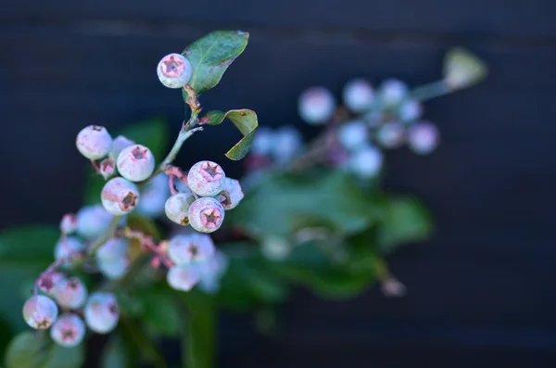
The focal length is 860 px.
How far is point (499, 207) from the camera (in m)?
0.336
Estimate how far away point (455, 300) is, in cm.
35.9
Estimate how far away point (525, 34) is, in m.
0.300
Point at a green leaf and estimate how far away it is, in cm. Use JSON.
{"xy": [306, 204], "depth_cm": 28.3}
